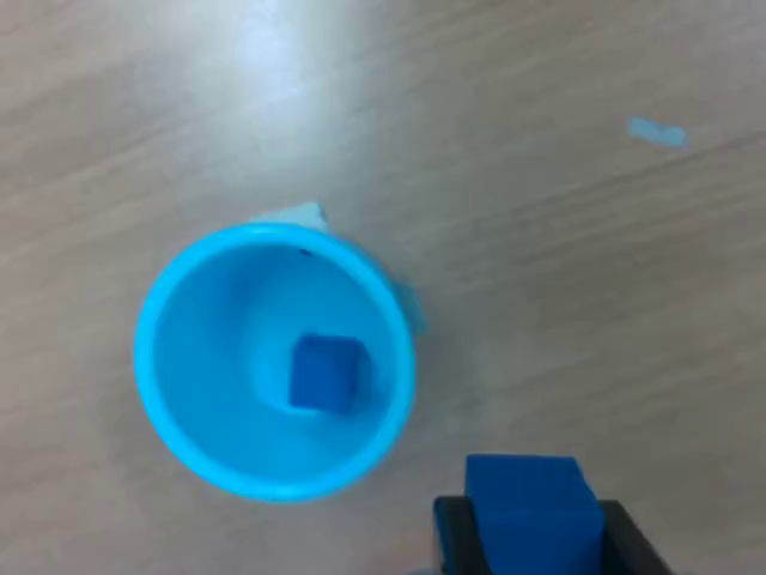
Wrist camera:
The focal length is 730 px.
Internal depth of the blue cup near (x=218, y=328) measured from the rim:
7.1 cm
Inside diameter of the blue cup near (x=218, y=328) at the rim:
9.0 cm
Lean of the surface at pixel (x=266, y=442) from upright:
2 degrees
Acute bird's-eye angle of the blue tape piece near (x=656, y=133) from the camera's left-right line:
16 degrees
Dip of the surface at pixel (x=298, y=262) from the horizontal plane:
5 degrees
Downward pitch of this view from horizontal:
80 degrees
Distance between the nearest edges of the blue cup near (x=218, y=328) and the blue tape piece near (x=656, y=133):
11.7 cm
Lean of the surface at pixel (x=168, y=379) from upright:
7 degrees
